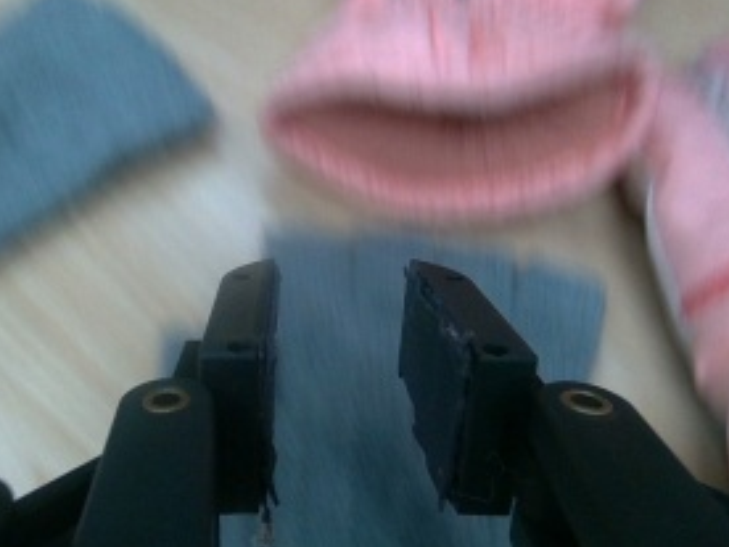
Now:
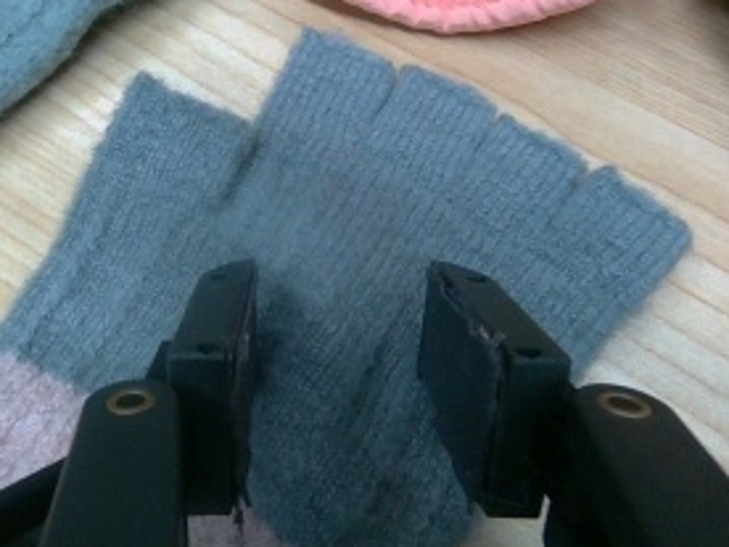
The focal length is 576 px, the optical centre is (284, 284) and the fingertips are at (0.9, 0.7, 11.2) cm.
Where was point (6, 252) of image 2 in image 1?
[17, 351]
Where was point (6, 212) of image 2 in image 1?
[21, 315]
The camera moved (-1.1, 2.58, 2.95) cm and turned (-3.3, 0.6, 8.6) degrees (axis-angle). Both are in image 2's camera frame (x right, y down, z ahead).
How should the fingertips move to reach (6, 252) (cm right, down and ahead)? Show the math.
In image 1: (17, 351)
Lens distortion: small
With the camera's turn undone = (17, 351) rotated by (3.3, -0.6, -8.6) degrees = (22, 357)
Parallax in y = 357 - 252 = 105 px
Pixels from centre = 357 - 284 = 73 px
Depth = (focal length × move down - pixels from centre × move ahead) / parallax = (576 × 2.58 - 73 × 2.95) / 105 = (1486.08 - 215.35) / 105 = 1270.73 / 105 = 12.1 cm
Right of the camera = (x - centre x) × depth / focal length = (6 - 284) × 12.1 / 576 = -5.8 cm
Down from the camera = (y - centre y) × depth / focal length = (252 - 284) × 12.1 / 576 = -0.7 cm
From the fingertips = (right, down, depth) - fingertips = (-5.8, -0.7, 12.1) - (0.9, 0.7, 11.2) = (-6.7, -1.4, 0.9) cm
Would closing now pinch that exact spot? no
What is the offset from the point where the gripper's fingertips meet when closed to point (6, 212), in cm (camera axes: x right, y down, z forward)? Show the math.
In image 1: (21, 315)
Lens distortion: small
With the camera's turn undone = (21, 315) rotated by (3.3, -0.6, -8.6) degrees = (20, 321)
Parallax in y = 321 - 212 = 109 px
Pixels from centre = 321 - 284 = 37 px
Depth = (focal length × move down - pixels from centre × move ahead) / parallax = (576 × 2.58 - 37 × 2.95) / 109 = (1486.08 - 109.15) / 109 = 1376.93 / 109 = 12.6 cm
Right of the camera = (x - centre x) × depth / focal length = (6 - 284) × 12.6 / 576 = -6.1 cm
Down from the camera = (y - centre y) × depth / focal length = (212 - 284) × 12.6 / 576 = -1.6 cm
From the fingertips = (right, down, depth) - fingertips = (-6.1, -1.6, 12.6) - (0.9, 0.7, 11.2) = (-7.0, -2.3, 1.4) cm
Would closing now pinch that exact spot? no
